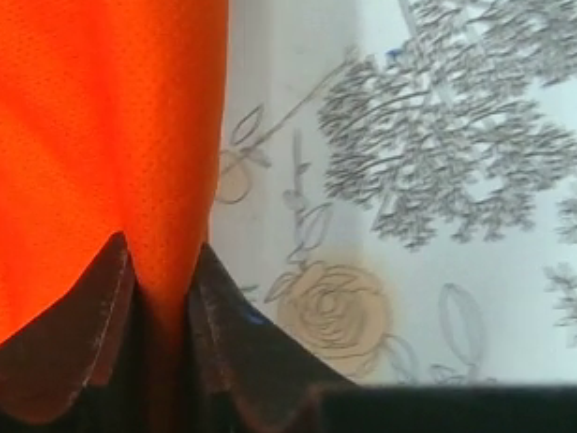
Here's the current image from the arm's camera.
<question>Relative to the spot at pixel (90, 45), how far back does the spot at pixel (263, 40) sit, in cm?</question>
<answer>4.4 centimeters</answer>
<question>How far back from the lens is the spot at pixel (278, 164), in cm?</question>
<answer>17.5 centimeters</answer>
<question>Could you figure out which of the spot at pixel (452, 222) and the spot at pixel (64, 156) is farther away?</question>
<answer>The spot at pixel (452, 222)</answer>
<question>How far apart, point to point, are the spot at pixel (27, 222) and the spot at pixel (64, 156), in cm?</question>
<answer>1.8 centimeters</answer>
